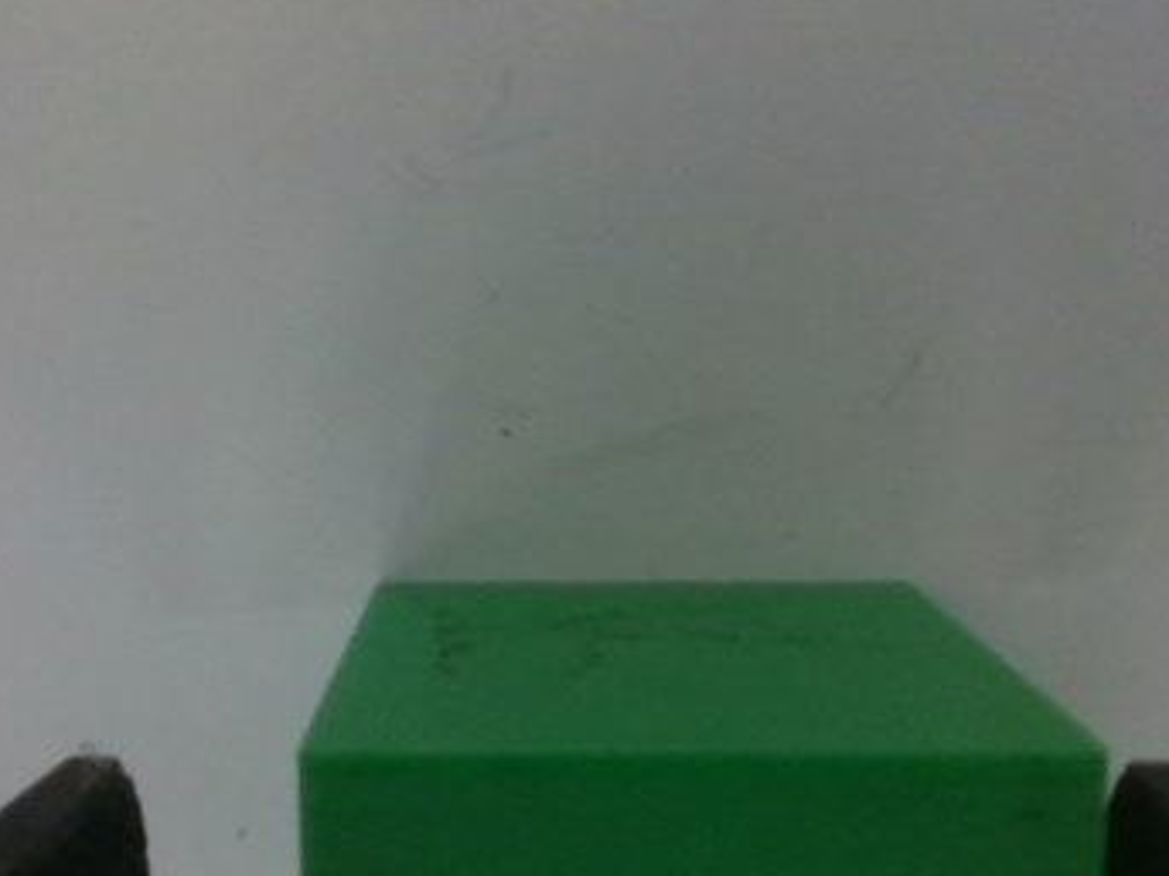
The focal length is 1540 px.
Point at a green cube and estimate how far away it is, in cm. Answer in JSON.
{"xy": [703, 806], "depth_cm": 10.0}
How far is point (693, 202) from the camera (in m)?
0.139
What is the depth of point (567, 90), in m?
0.137
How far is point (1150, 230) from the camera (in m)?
0.141
